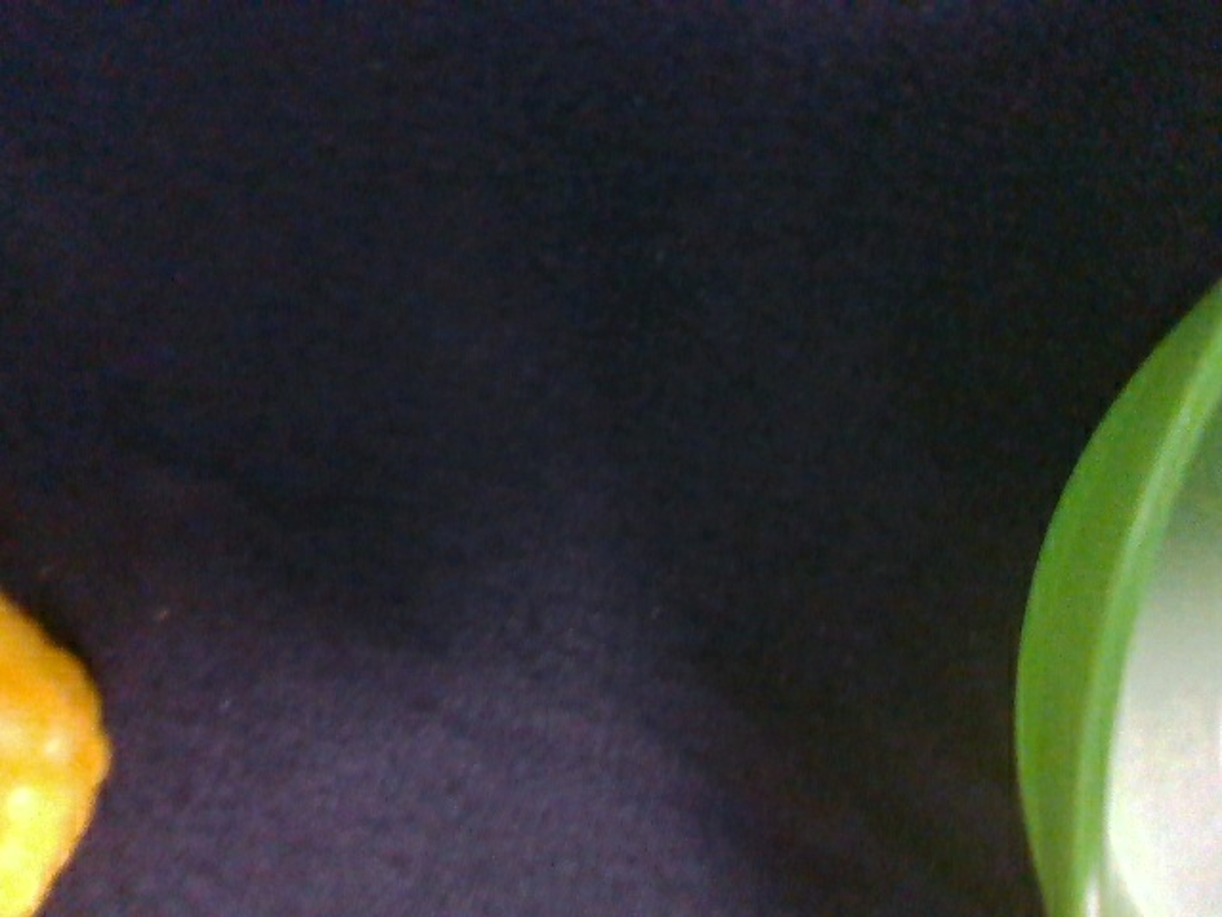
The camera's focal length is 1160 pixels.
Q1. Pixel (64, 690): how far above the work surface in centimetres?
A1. 1.7 cm.

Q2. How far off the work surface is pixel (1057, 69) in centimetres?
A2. 0.0 cm.

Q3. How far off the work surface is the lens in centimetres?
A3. 11.2 cm.

